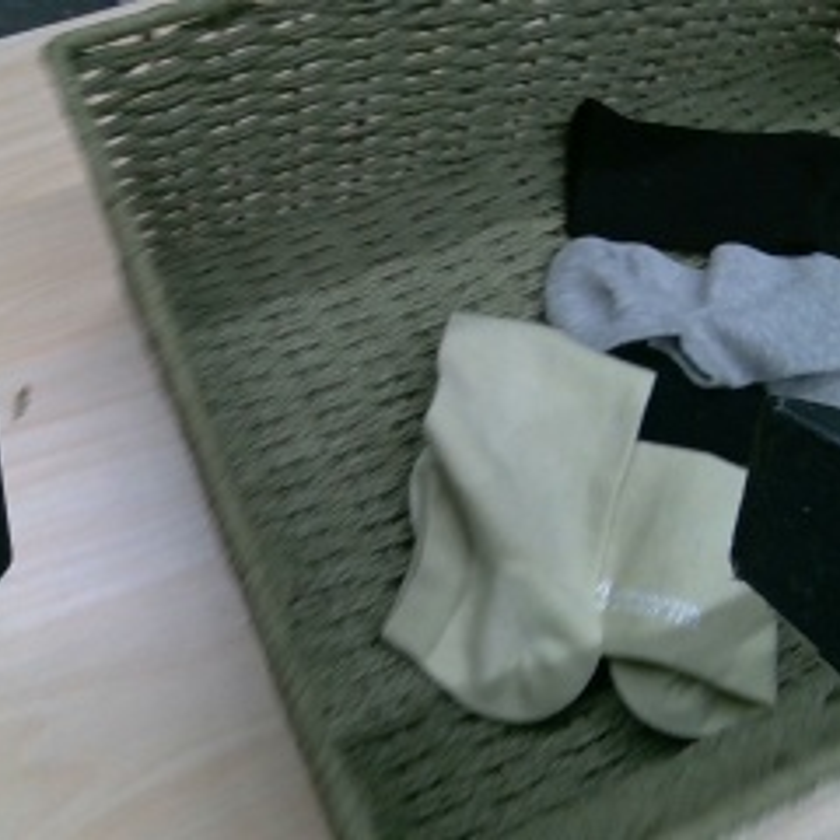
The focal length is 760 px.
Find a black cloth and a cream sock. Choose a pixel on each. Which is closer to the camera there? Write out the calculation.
Black cloth: at (673, 187), depth ≈ 34.5 cm
Cream sock: at (540, 400), depth ≈ 27.7 cm
Comparison: 27.7 < 34.5
Answer: cream sock
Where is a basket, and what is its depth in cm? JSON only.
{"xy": [323, 138], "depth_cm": 30.8}
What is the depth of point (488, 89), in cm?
32.2
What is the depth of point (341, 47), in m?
0.275
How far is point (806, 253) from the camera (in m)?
0.327
